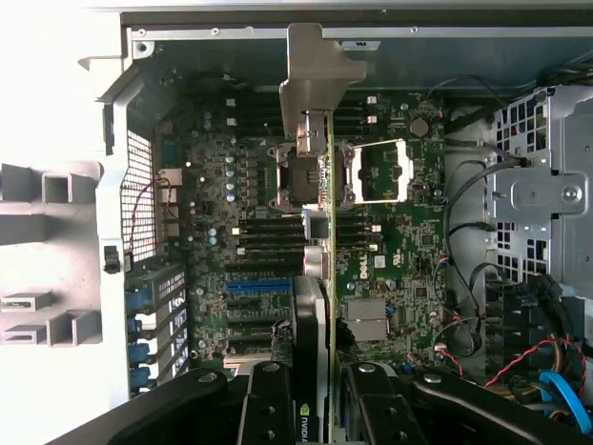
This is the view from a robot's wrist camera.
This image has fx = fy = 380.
For this image, determine the depth of the gpu @ x=314, y=309.

Around 13.3 centimetres.

The gpu @ x=314, y=309 from the green motherboard @ x=392, y=271, distance?

Around 30.0 centimetres.

Estimate the distance between the camera and the square socket @ x=381, y=171.

Around 41.2 centimetres.

The spot at pixel x=441, y=345 or the bent silver bracket @ x=316, y=71, farther from camera?

The spot at pixel x=441, y=345.

